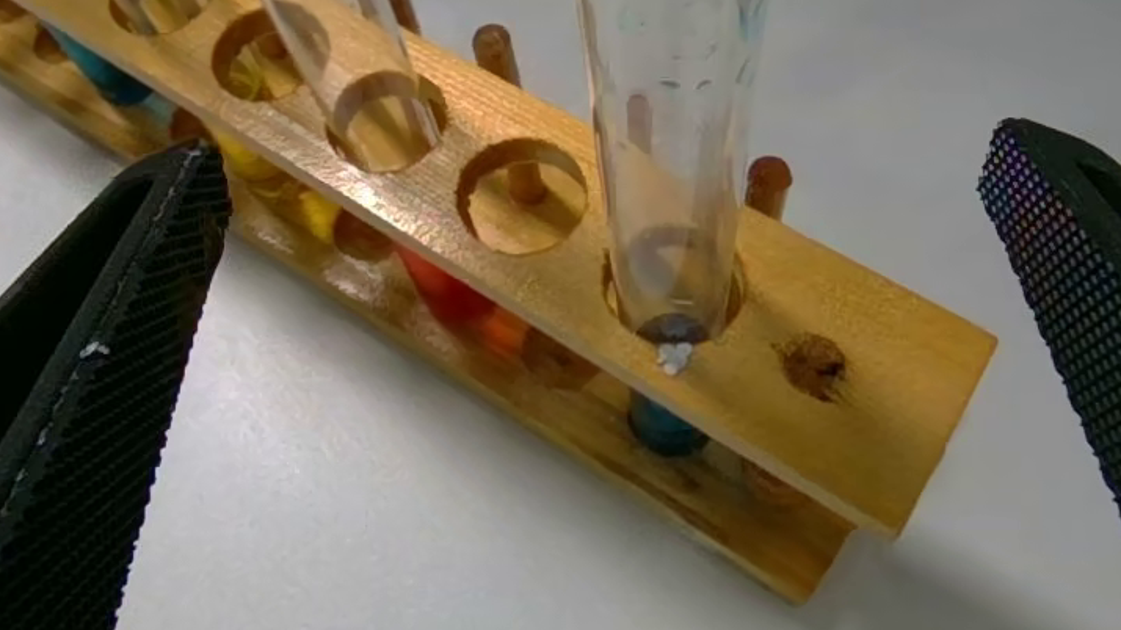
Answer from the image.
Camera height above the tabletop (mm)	234
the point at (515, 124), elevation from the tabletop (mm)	88
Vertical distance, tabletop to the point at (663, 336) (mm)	89
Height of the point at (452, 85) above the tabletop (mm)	88
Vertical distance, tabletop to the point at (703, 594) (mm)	0
